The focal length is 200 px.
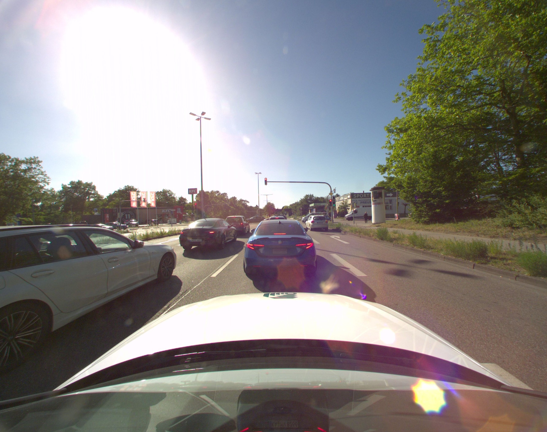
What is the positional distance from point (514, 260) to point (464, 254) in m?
1.37

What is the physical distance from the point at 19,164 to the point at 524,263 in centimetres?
3558

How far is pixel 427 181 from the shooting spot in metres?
13.9

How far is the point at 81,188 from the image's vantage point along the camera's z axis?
75263 mm

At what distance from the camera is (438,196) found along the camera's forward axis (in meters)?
13.8

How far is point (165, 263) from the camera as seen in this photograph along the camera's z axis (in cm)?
491

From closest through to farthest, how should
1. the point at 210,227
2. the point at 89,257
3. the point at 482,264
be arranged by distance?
the point at 89,257 < the point at 482,264 < the point at 210,227

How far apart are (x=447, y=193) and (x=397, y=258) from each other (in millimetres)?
9302

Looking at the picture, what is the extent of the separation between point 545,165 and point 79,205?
4120 inches

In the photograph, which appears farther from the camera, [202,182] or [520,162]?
[202,182]

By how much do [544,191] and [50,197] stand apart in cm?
3851

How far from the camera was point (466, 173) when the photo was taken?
1309 centimetres

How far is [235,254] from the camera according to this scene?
26.4 ft

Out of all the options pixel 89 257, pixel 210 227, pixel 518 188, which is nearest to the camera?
pixel 89 257

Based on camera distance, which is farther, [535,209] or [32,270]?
[535,209]

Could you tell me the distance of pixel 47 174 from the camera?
73.5ft

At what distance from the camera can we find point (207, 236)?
28.9 ft

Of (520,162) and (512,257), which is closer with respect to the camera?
(512,257)

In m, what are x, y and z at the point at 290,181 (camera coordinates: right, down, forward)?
(1.55, -3.94, 24.79)

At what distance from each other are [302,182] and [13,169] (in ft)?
98.3

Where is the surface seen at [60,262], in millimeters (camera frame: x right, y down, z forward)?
(-2787, 608, 2636)

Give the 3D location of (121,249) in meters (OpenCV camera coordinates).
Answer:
(-2.77, 0.60, 3.64)

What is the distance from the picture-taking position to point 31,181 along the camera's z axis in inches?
831
